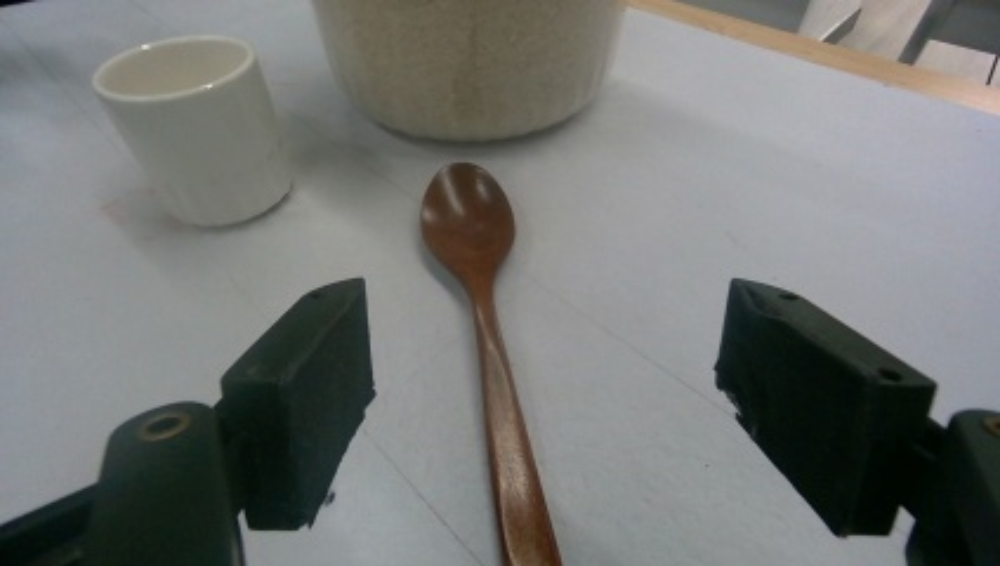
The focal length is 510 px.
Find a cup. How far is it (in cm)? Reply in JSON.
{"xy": [189, 109], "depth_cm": 20.0}
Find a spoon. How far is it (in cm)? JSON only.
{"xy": [468, 215], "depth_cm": 22.3}
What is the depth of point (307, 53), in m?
0.384
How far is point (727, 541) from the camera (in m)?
0.150
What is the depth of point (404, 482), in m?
0.163
